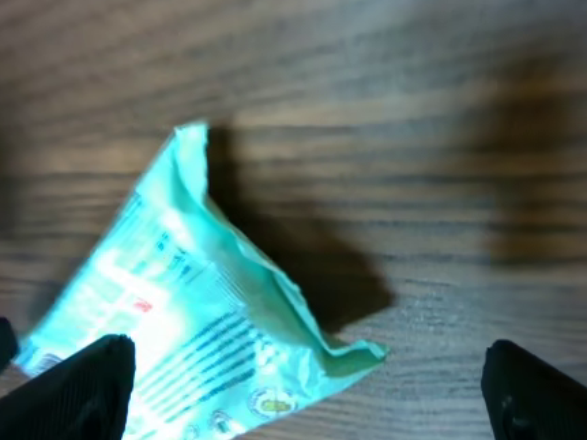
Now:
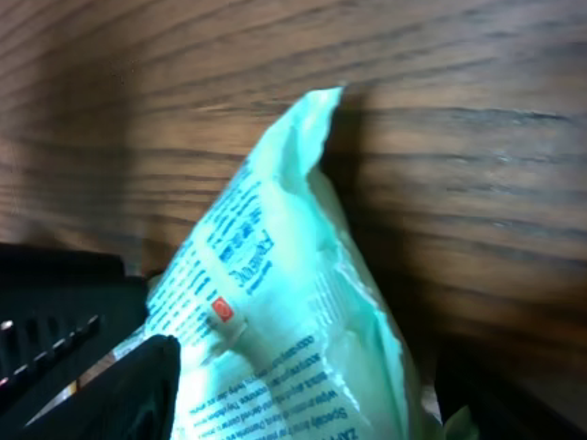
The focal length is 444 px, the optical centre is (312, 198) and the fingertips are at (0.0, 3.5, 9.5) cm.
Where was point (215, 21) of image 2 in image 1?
[84, 63]
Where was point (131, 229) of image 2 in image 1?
[26, 249]
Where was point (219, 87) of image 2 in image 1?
[96, 119]
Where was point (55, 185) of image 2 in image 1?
out of view
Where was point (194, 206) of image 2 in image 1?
[87, 220]
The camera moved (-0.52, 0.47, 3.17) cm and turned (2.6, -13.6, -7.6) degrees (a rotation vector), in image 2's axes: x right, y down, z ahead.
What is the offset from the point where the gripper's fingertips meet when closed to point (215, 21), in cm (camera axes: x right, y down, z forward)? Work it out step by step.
In image 1: (84, 63)
Lens distortion: small
With the camera's turn undone = (84, 63) rotated by (-2.6, 13.6, 7.6) degrees = (223, 75)
Shift in y = 75 - 21 = 54 px
Pixels from centre = 75 - 198 = -123 px
Depth = (focal length * move down - pixels from centre * move ahead) / shift = (444 * 0.47 - (-123) * 3.17) / 54 = (208.68 - (-389.91)) / 54 = 598.59 / 54 = 11.1 cm
Right of the camera = (x - centre x) * depth / focal length = (215 - 312) * 11.1 / 444 = -2.4 cm
Down from the camera = (y - centre y) * depth / focal length = (21 - 198) * 11.1 / 444 = -4.4 cm
Offset = (right, down, depth) - fingertips = (-2.4, -4.4, 11.1) - (0.0, 3.5, 9.5) = (-2.4, -7.9, 1.6) cm
Is that point where the fingertips would close? no
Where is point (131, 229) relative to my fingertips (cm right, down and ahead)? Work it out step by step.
In image 1: (26, 249)
Lens distortion: small, but the point shifts too little to triangulate reliably
Depth ≈ 15.1 cm
Right of the camera = (x - centre x) * depth / focal length = (131 - 312) * 15.1 / 444 = -6.2 cm
Down from the camera = (y - centre y) * depth / focal length = (229 - 198) * 15.1 / 444 = 1.1 cm
Offset = (right, down, depth) - fingertips = (-6.2, 1.1, 15.1) - (0.0, 3.5, 9.5) = (-6.2, -2.4, 5.6) cm
Is that point where the fingertips would close? no
